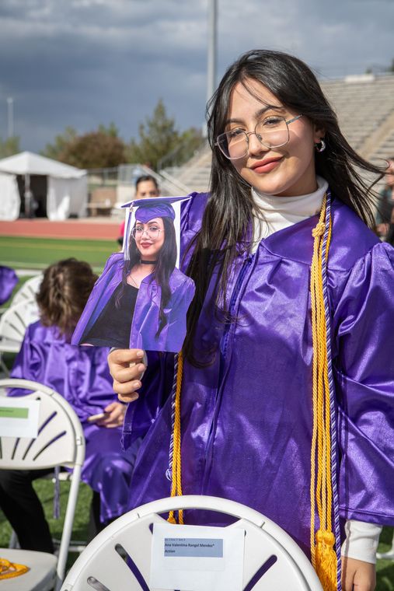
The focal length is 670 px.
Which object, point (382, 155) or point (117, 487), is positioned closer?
point (117, 487)

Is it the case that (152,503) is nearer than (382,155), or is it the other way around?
(152,503)

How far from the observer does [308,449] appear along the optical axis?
4.57 feet

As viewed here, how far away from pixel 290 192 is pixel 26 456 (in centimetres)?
153

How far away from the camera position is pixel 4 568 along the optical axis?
2.18 m

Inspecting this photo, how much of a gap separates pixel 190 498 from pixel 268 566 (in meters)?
0.22

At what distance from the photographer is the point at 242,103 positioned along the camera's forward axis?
1.45 meters

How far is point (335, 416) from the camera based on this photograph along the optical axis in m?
1.38

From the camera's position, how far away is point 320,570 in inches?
53.5

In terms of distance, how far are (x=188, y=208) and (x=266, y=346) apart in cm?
40

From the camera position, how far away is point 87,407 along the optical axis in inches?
127

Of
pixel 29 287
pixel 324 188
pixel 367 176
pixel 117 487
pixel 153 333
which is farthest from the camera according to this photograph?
pixel 29 287

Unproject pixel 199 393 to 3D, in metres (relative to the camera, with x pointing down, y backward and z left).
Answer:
(0.21, -1.45, -0.01)

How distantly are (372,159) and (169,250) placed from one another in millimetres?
23135

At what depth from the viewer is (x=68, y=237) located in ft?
77.3

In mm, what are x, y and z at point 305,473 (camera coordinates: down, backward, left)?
(373, -1393, -226)

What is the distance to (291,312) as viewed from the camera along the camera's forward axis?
139 centimetres

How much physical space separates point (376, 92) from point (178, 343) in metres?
34.7

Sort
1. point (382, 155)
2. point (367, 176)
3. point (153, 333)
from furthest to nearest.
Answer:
point (382, 155)
point (367, 176)
point (153, 333)

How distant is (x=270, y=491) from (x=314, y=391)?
242mm

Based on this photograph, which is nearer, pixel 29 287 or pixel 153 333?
pixel 153 333

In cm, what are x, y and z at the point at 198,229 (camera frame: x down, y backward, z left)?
(-16, -157, 0)

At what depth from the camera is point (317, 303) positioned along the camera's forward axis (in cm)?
136
